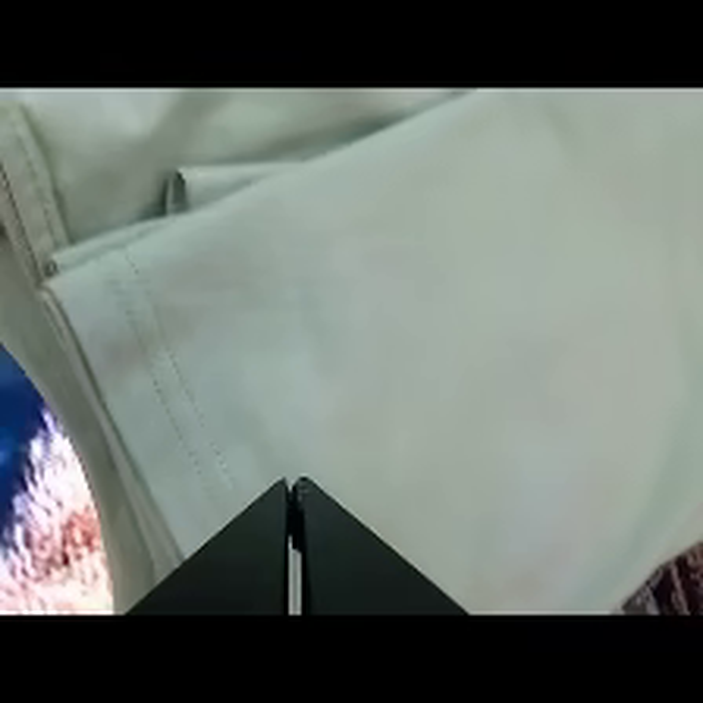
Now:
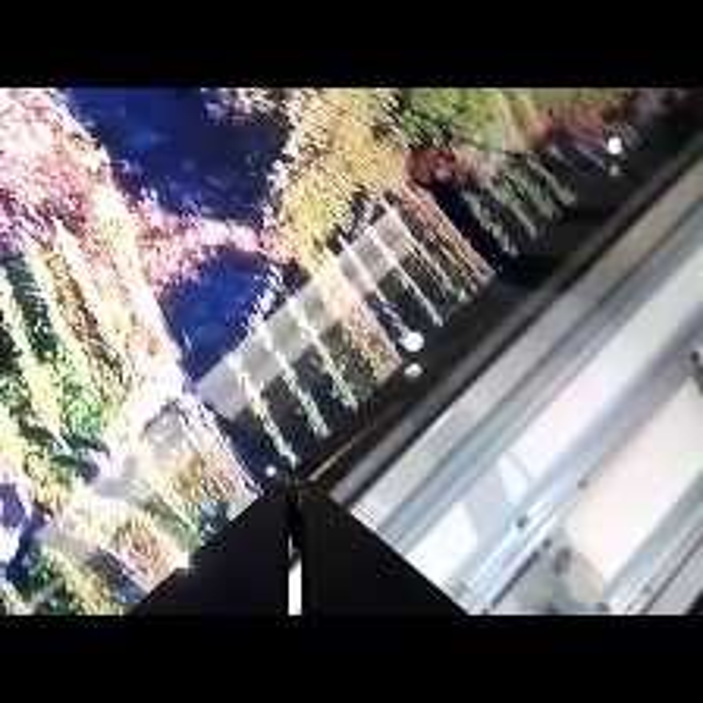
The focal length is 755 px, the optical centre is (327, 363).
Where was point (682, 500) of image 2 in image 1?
out of view
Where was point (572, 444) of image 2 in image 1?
out of view
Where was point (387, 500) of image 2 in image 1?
out of view
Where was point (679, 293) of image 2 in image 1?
out of view
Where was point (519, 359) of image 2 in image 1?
out of view
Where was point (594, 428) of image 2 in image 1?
out of view
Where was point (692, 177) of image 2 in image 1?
out of view
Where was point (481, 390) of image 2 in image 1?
out of view
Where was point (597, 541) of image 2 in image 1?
out of view
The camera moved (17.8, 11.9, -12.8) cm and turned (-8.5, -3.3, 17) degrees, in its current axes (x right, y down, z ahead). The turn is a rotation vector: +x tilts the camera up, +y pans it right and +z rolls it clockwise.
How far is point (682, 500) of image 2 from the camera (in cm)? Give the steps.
In image 1: out of view, so can't triangulate
Depth by eye ≈ 59.5 cm
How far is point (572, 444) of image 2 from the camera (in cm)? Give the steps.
In image 1: out of view, so can't triangulate
Depth by eye ≈ 53.1 cm
